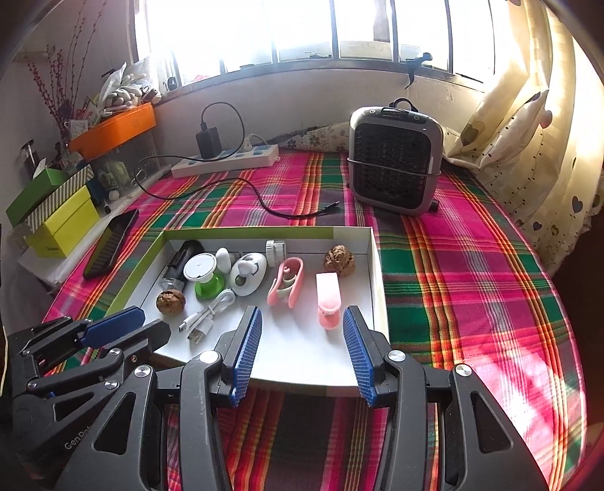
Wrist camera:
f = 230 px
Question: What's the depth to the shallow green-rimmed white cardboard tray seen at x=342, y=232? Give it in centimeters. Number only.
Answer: 21.9

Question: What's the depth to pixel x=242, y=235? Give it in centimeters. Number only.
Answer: 23.5

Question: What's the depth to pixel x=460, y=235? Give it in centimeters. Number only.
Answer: 24.6

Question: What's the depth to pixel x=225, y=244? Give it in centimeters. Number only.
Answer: 24.7

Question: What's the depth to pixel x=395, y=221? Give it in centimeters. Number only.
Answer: 27.4

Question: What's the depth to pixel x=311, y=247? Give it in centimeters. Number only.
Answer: 23.4

